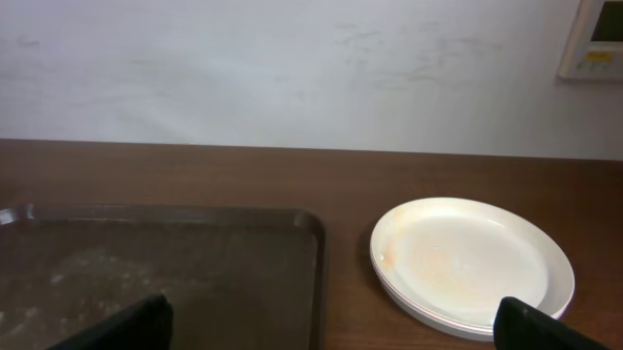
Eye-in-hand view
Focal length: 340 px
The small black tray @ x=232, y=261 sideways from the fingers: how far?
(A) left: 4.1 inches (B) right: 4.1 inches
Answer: (A) left: 4.1 inches
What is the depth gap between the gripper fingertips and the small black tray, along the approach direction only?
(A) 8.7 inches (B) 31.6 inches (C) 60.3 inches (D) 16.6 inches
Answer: (A) 8.7 inches
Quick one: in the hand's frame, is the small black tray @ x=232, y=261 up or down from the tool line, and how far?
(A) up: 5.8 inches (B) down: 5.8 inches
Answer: (B) down: 5.8 inches
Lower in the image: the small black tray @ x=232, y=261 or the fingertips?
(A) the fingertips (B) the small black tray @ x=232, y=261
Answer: (A) the fingertips
